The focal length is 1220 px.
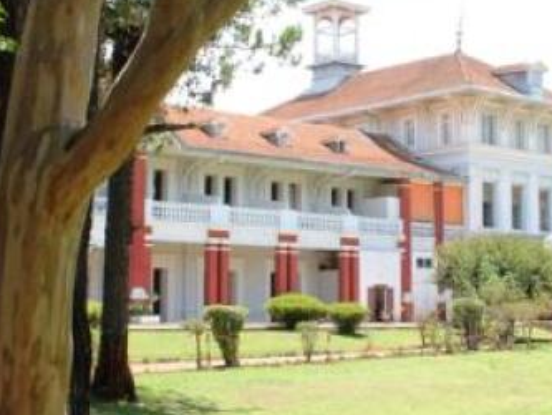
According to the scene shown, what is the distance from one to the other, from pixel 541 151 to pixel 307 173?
11965 millimetres

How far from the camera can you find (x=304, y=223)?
44.1m

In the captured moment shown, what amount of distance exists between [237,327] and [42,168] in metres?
20.4

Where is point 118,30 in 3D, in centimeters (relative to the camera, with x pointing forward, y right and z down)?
(1562, -201, -226)

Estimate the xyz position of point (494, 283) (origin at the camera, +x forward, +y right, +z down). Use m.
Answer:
(35.17, 6.36, 2.20)

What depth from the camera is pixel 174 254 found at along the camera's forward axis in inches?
1661

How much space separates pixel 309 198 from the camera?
1865 inches

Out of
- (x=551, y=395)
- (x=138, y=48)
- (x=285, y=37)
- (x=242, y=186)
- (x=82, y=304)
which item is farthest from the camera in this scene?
(x=242, y=186)

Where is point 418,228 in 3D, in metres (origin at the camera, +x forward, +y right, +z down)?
(47.99, 5.64, 0.83)

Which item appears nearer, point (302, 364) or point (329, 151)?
point (302, 364)

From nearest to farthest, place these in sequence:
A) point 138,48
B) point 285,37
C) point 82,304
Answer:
point 138,48 < point 82,304 < point 285,37

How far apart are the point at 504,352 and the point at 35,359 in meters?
25.4

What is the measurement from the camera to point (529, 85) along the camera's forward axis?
51036 mm

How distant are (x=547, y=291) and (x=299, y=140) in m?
12.3

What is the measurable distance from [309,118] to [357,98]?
8.29ft

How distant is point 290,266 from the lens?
43.6 metres

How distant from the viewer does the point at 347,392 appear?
65.5 ft

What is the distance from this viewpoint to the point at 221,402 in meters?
18.8

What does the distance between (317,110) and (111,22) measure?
39902 mm

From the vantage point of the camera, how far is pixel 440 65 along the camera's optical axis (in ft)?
168

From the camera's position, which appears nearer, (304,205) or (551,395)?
(551,395)

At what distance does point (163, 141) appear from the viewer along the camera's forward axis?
20.1 m

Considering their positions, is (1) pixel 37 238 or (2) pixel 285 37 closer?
(1) pixel 37 238
